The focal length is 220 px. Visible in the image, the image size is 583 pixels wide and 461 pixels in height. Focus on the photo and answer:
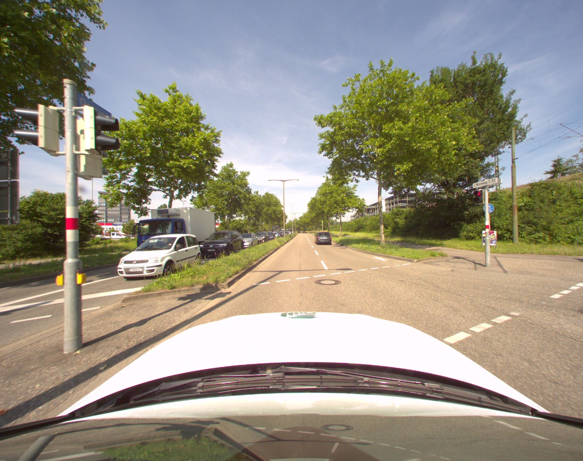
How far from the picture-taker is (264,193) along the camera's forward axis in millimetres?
77294

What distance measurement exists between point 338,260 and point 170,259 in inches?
287

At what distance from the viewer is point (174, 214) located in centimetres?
1439

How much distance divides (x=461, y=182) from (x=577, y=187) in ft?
25.7

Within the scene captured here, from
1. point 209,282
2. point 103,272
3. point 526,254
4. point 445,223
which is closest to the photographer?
point 209,282

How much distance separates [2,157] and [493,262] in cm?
2058

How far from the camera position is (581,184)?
17.5 m

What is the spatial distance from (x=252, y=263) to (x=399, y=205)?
46602 mm

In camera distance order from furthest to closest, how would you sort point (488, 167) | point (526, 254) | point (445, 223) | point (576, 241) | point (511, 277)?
point (445, 223) > point (488, 167) > point (576, 241) > point (526, 254) > point (511, 277)

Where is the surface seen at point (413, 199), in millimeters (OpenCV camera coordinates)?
(12245, -3064, 22739)

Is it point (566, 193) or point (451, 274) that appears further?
point (566, 193)

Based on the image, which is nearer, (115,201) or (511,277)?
(511,277)

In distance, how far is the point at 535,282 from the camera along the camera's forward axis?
5991 millimetres

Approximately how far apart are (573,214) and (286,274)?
2011cm

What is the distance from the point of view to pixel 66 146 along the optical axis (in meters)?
2.88

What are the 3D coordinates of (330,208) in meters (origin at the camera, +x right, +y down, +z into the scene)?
(6.17, -3.62, 38.70)

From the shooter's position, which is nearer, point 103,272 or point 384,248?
point 103,272

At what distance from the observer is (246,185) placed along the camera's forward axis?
1410 inches

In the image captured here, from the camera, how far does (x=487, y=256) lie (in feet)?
35.8

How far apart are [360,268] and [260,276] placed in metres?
4.01

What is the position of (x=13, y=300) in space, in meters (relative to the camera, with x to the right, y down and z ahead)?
(-6.78, 1.68, 5.23)

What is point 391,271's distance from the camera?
25.8ft

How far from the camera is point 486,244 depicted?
1549 centimetres
